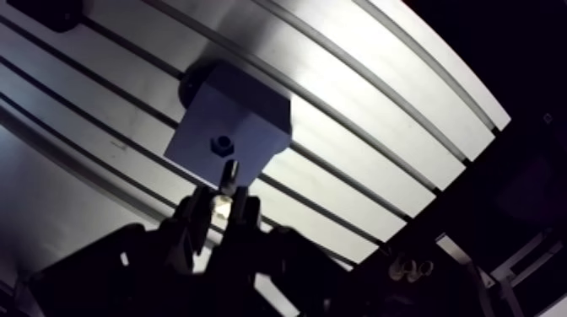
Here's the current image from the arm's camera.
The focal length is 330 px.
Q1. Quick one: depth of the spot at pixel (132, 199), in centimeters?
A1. 37.3 centimeters

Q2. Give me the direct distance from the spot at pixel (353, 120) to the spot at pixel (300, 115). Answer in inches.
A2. 2.0 inches

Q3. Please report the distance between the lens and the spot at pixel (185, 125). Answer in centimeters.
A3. 23.5 centimeters

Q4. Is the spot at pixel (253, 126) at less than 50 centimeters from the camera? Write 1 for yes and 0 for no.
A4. 1

